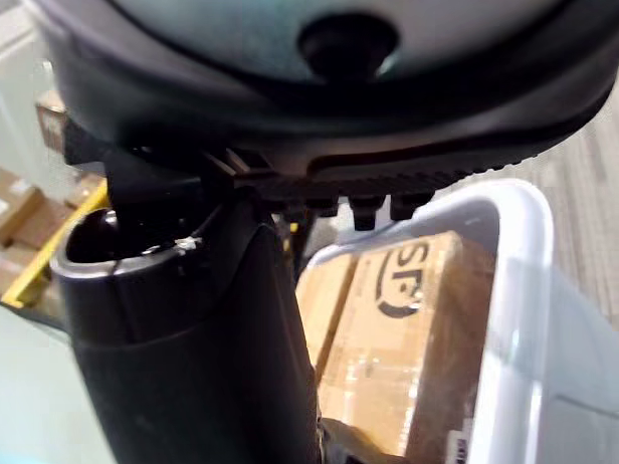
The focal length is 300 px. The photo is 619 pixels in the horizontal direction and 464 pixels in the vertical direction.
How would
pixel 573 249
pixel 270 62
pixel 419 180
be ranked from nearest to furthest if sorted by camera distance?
pixel 270 62 < pixel 419 180 < pixel 573 249

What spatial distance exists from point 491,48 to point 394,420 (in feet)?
0.762

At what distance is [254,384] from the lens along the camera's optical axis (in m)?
0.060

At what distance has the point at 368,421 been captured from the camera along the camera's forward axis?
0.713 feet

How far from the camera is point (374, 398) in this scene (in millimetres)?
223

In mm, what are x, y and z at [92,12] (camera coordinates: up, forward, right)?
(32, 44, -31)

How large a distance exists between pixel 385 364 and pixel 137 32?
9.54 inches

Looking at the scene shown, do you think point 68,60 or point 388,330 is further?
point 388,330

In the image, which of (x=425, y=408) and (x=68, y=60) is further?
(x=425, y=408)

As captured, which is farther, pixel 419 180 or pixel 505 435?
pixel 505 435

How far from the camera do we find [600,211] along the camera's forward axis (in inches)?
25.03

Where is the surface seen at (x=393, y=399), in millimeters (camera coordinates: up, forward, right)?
(-122, 216, 61)

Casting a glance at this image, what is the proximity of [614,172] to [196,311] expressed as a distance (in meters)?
0.913

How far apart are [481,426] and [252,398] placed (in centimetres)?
17.1

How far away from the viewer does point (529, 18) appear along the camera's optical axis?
0.043 meters

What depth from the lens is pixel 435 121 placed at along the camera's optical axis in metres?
0.053

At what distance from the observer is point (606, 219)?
2.029 ft

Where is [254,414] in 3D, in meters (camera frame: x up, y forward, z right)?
(-0.037, 0.061, -0.011)

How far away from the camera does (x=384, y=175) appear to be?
0.219 feet

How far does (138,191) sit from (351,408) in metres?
0.231

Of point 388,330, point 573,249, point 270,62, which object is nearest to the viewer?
point 270,62

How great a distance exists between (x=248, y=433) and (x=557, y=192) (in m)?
0.924

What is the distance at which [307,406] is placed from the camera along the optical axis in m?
0.078
